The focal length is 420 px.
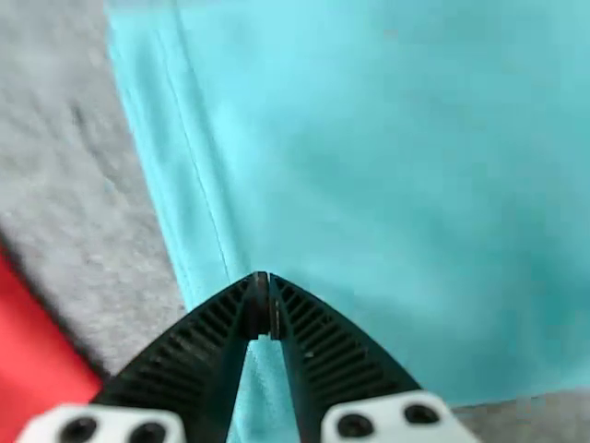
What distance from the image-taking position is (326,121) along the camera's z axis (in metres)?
0.135

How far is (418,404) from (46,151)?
0.129 meters

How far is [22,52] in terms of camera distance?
0.131m

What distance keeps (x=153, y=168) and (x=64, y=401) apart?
86mm

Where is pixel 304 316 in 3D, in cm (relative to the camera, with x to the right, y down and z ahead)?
(0.5, 2.5, 10.5)

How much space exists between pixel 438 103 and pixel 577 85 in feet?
0.146

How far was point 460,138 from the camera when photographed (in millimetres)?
136

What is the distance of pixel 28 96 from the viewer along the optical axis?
133mm

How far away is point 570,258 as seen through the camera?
14.2 centimetres

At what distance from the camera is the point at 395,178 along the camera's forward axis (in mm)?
138

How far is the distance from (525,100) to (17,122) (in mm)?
162

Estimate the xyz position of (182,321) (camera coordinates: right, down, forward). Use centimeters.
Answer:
(-2.5, 2.6, 10.4)

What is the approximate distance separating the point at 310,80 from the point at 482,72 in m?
0.054

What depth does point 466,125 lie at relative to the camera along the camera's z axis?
13.5cm

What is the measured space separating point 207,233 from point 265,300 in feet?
0.109

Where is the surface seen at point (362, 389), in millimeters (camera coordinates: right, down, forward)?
(15, 34, 83)

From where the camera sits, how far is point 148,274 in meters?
0.143

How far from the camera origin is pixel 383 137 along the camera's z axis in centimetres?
13.6
